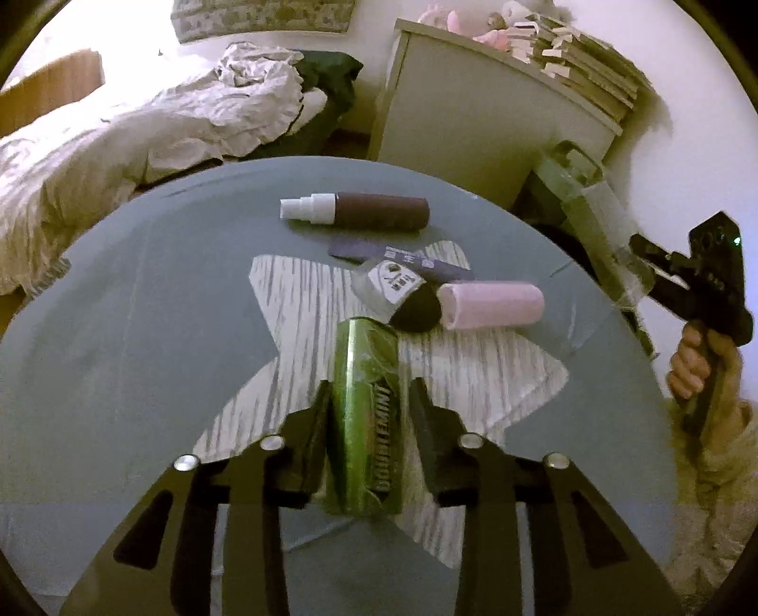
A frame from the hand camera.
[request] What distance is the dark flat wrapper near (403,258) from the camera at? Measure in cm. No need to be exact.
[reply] Approximately 18 centimetres.
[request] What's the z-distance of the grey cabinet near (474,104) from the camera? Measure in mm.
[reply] Close to 470 millimetres.
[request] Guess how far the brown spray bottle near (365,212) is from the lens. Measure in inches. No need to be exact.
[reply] I'd say 8 inches.
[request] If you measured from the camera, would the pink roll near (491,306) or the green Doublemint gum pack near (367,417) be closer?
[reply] Closer: the green Doublemint gum pack
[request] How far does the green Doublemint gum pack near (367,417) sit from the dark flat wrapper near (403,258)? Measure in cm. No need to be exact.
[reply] I get 11 centimetres.
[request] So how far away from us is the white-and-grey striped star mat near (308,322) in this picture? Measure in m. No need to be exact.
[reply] It's 0.15 metres away.
